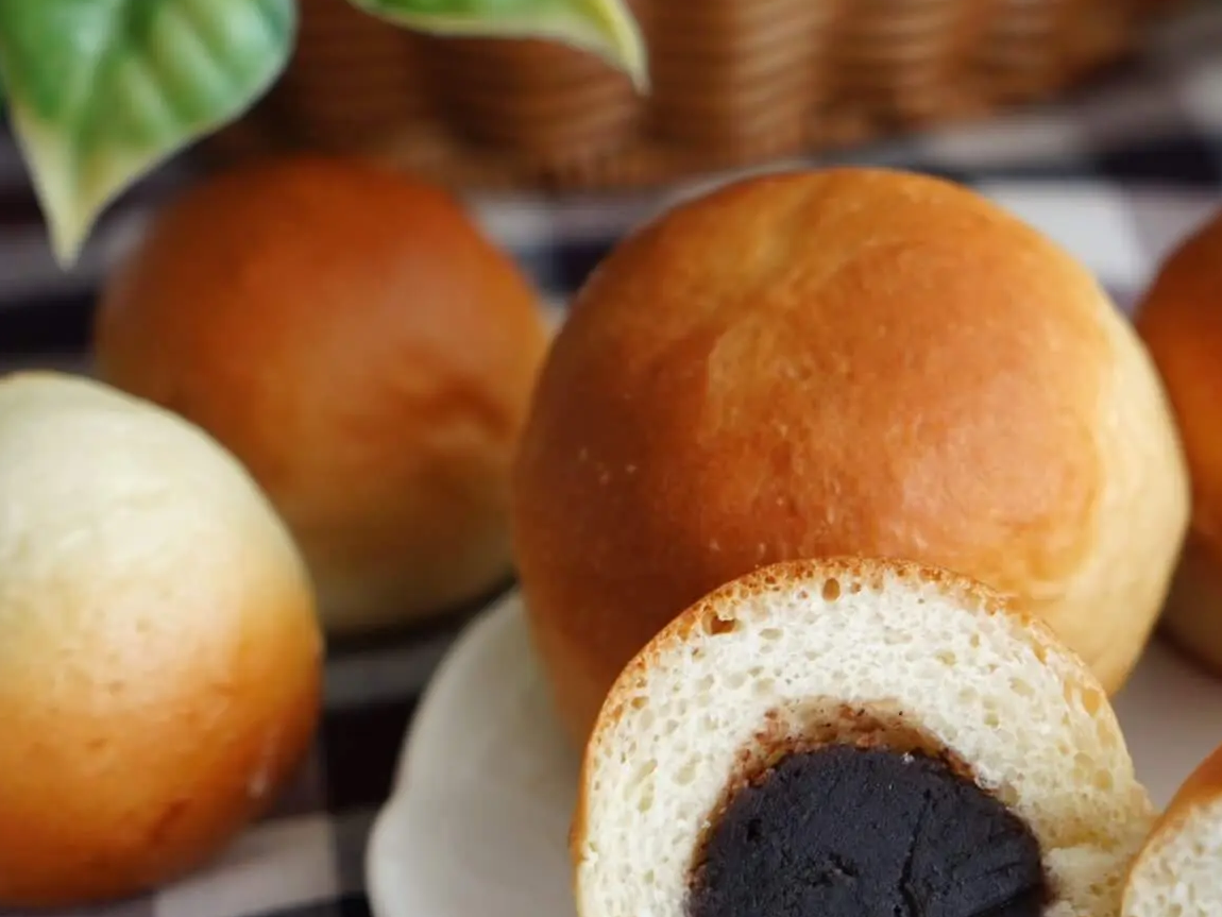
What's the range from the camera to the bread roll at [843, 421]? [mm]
416 mm.
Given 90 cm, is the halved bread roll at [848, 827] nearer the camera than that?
Yes.
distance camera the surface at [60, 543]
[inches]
16.8 in.
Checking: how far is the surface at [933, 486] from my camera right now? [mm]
415 mm.
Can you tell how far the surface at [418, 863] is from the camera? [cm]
43.8 cm.
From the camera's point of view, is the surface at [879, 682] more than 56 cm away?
No.
